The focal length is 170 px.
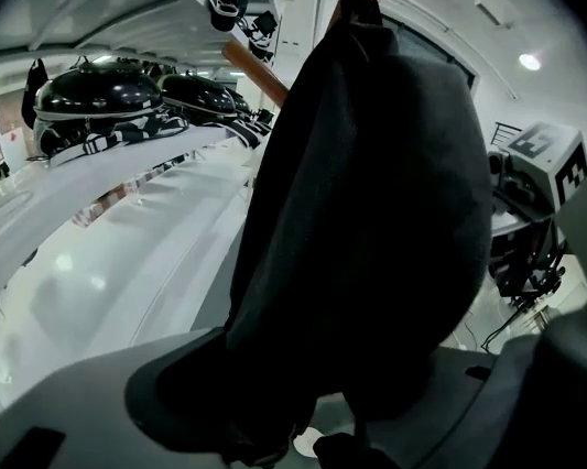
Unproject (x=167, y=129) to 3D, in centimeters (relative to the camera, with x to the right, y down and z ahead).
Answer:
(-39.1, -34.4, 40.0)

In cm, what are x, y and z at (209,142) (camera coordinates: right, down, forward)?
(-30.0, -34.3, 52.7)

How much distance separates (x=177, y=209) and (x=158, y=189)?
29.8 cm

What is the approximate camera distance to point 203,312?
71.3 cm

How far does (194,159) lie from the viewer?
133.2cm

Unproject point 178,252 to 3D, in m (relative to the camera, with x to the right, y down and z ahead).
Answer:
(-0.440, 0.067, 0.554)

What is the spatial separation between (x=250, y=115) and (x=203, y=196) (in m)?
0.63

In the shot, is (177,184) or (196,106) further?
(177,184)

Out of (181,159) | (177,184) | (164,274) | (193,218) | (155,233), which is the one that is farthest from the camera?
(181,159)

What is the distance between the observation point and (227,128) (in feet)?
2.06

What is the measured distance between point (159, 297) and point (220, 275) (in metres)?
0.52

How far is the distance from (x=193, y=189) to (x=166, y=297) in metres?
0.71

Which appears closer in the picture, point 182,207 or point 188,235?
point 188,235

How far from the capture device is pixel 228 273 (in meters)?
0.96

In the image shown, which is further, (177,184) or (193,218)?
(177,184)

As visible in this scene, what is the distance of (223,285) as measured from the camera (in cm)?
88.2

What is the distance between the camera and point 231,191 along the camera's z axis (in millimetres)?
1011

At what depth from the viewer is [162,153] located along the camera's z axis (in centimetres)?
31.8

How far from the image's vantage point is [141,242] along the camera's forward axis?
528mm

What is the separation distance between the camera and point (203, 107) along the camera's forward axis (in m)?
0.55

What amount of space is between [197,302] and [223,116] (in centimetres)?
90.6

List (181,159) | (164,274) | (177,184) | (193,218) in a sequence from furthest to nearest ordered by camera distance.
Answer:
(181,159) > (177,184) > (193,218) > (164,274)

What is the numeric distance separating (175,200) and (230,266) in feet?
1.69
